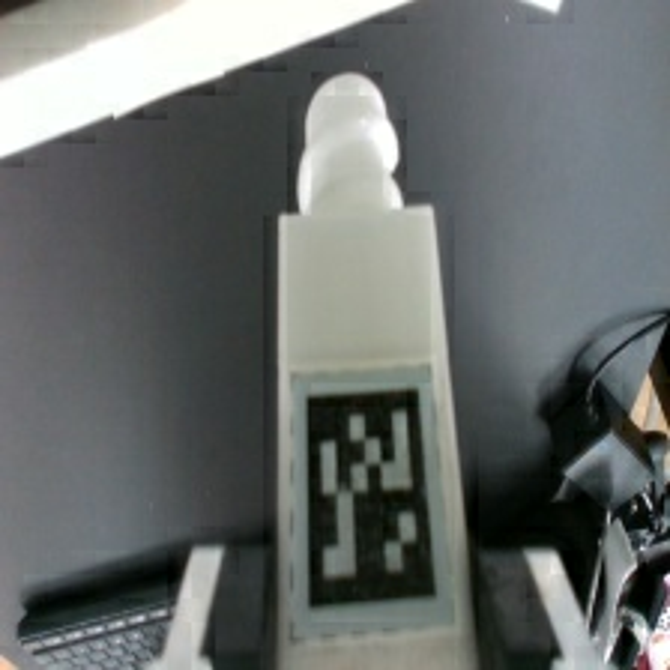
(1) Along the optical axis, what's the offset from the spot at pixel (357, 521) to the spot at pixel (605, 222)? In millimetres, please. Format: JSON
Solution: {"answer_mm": 263}
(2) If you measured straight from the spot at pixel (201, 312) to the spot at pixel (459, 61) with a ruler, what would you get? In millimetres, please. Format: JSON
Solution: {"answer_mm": 186}
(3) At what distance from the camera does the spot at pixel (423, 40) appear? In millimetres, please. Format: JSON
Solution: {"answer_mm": 250}
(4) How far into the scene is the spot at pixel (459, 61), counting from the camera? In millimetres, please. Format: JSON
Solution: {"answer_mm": 259}
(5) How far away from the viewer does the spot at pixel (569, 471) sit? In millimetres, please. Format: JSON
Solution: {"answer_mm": 448}
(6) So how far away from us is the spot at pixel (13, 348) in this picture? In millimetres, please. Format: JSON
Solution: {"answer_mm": 310}
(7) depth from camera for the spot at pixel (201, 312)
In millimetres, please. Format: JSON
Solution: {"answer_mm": 320}
